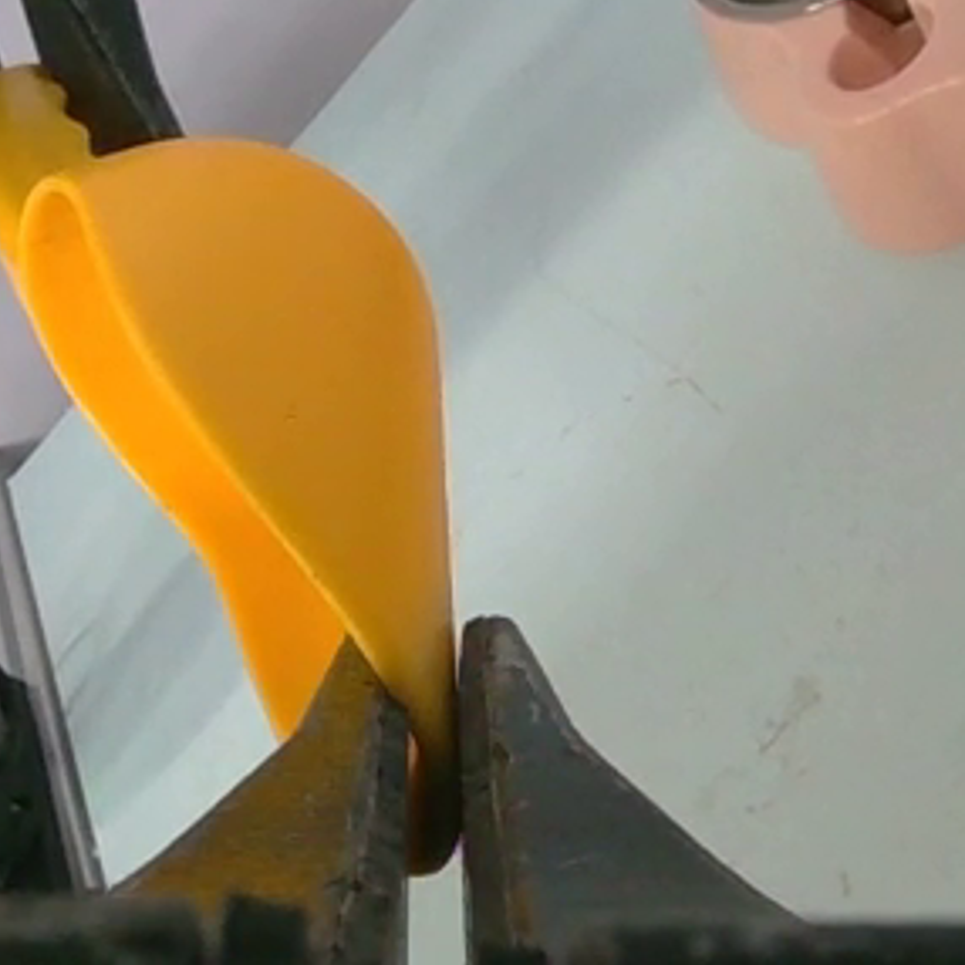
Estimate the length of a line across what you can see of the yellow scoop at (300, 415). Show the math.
Physical size ≈ 3.8 cm
Endpoints: (160, 502), (433, 334)
Apparent size = sqrt((433 - 160)^2 + (502 - 334)^2) = 321 px
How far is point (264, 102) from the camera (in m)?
0.830
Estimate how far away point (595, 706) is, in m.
0.464
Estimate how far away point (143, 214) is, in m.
0.159
